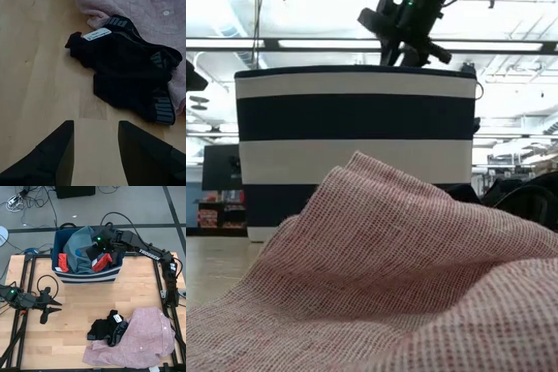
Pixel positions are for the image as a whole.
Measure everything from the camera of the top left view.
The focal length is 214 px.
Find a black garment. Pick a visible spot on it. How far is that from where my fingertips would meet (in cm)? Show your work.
Where the fingertips would meet: at (97, 131), depth ≈ 11.0 cm
Black garment: at (129, 72), depth ≈ 34.5 cm
Forward = object depth − fingertip depth = 34.5 − 11.0 = 23.5 cm
Right of the fingertips ≈ 7.4 cm
Down from the fingertips ≈ -5.4 cm
Distance = √(forward² + right² + down²) = √(23.5² + 7.4² + (-5.4)²) = 25.2 cm
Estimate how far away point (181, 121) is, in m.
0.331
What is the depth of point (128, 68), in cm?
35.1
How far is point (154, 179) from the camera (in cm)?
6.9
